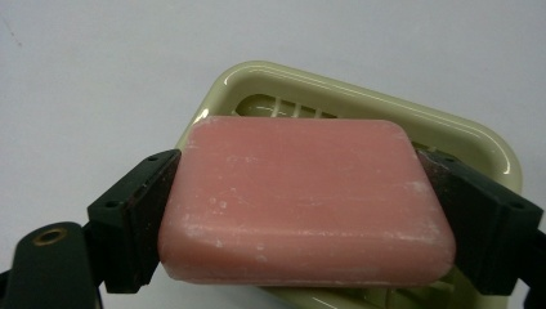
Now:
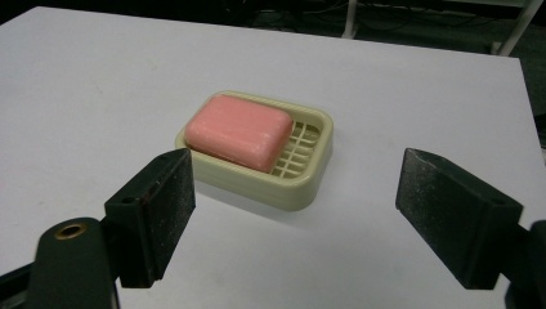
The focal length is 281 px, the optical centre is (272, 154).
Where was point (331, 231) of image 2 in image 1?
out of view
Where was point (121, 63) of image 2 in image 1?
out of view
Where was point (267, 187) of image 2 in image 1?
out of view
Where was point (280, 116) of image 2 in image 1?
[405, 156]
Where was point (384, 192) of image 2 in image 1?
out of view
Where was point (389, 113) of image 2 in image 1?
out of view
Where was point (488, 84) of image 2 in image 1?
out of view
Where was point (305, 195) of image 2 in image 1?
out of view
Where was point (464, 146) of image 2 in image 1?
out of view
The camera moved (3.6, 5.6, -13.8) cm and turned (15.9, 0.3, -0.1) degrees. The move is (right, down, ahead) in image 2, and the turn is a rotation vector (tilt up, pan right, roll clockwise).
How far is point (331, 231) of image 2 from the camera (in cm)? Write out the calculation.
Same point in image 1: out of view, so can't triangulate
Estimated depth: about 20.7 cm
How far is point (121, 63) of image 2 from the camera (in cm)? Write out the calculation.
Same point in image 1: out of view, so can't triangulate
Estimated depth: about 37.9 cm
